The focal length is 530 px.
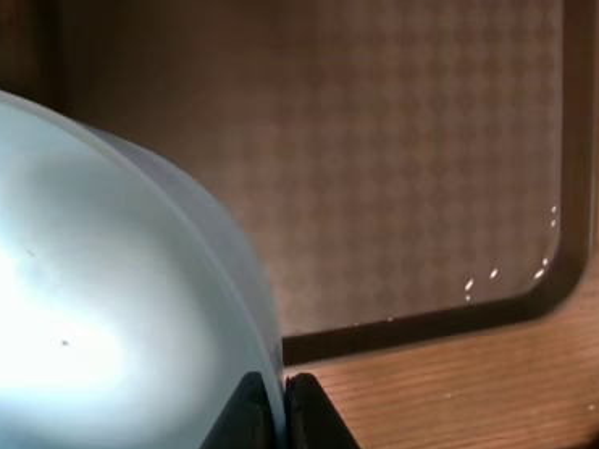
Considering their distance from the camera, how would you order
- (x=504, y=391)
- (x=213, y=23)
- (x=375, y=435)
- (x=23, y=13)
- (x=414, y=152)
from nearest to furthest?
(x=23, y=13)
(x=213, y=23)
(x=414, y=152)
(x=375, y=435)
(x=504, y=391)

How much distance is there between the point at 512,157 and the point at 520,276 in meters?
0.074

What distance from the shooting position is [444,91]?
0.956 ft

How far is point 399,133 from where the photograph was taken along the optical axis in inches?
11.32

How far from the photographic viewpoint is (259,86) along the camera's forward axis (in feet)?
0.856

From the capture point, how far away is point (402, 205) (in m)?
0.295

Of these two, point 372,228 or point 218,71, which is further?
point 372,228

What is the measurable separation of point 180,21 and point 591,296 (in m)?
0.304

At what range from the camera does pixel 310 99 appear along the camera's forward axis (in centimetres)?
27.0

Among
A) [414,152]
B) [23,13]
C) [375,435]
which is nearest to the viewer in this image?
[23,13]

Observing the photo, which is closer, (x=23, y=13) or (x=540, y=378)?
(x=23, y=13)

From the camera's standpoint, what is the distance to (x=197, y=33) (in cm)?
24.8

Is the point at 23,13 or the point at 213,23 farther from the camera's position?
the point at 213,23

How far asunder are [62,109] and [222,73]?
3.02 inches

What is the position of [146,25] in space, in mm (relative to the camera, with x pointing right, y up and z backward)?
(-72, 94, -240)

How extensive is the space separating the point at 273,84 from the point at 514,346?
0.222m

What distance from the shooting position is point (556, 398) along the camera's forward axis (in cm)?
35.5

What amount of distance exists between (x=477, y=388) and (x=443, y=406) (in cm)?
2.5

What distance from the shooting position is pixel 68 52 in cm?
23.2

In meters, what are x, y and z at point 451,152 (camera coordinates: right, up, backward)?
(0.085, 0.041, -0.299)

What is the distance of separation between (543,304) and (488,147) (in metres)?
0.103

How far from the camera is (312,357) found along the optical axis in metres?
0.289

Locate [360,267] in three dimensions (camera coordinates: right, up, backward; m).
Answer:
(0.034, -0.023, -0.294)
